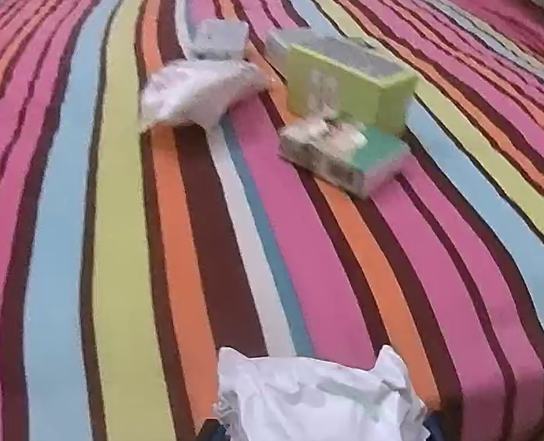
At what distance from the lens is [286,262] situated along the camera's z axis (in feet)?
0.828

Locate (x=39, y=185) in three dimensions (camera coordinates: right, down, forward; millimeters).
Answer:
(-156, -30, 302)

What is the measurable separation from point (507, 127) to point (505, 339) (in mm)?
247

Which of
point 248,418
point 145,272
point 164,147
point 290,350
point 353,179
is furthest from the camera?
point 164,147

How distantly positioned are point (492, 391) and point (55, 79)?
45.7 cm

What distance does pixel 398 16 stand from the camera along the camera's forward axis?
0.652 m

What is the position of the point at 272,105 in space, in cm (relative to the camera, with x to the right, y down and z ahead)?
(-0.1, -9.4, 39.0)

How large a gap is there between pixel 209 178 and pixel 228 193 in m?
0.022

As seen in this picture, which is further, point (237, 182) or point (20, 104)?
point (20, 104)

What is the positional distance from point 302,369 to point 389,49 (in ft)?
1.675

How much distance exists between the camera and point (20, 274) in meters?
0.242

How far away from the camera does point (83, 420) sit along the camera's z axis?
0.621 ft

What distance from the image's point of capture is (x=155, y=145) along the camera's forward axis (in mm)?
338

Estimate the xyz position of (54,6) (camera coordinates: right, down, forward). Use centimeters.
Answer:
(-34.2, -34.9, 65.6)

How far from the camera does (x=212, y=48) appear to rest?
0.413m

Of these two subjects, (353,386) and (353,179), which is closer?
(353,386)

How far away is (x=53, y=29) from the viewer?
56.0 centimetres

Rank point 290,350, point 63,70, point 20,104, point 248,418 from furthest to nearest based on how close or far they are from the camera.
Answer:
point 63,70, point 20,104, point 290,350, point 248,418

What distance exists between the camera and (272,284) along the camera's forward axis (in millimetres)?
241

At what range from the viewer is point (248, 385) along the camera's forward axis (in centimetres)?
8.3

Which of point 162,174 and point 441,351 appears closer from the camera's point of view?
point 441,351

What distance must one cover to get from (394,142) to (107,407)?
0.770 feet

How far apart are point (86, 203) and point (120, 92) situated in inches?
6.23
